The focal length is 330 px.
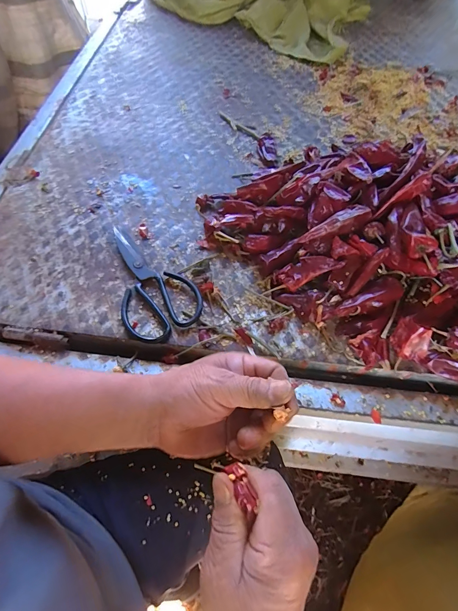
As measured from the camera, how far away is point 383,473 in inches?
23.22

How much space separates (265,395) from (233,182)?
1.371 feet

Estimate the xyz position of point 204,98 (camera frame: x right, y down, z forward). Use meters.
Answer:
(-0.054, -0.449, 0.716)

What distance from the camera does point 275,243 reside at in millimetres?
476

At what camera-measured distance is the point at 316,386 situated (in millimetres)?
396

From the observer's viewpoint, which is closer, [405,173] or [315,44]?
[405,173]

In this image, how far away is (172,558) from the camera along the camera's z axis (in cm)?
40.3

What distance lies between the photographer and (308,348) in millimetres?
407

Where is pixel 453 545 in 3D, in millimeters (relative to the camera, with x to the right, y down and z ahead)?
(381, 407, 559)

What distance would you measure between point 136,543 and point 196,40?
3.634ft

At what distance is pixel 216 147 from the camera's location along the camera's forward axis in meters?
0.614

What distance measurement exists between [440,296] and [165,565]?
1.530ft

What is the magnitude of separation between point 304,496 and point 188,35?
1.222m

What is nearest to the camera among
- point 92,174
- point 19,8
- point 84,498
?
point 84,498

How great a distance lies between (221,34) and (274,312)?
35.44 inches

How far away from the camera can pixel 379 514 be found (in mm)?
759

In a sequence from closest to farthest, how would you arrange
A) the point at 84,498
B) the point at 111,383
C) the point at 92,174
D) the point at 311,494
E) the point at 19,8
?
the point at 111,383 → the point at 84,498 → the point at 92,174 → the point at 311,494 → the point at 19,8

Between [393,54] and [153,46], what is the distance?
616mm

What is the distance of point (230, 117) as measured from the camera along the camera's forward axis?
2.211 ft

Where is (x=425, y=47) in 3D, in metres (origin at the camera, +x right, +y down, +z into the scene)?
(0.492, -0.646, 0.826)

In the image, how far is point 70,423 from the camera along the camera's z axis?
26.6 cm

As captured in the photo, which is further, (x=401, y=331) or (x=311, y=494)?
(x=311, y=494)

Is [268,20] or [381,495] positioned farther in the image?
[268,20]
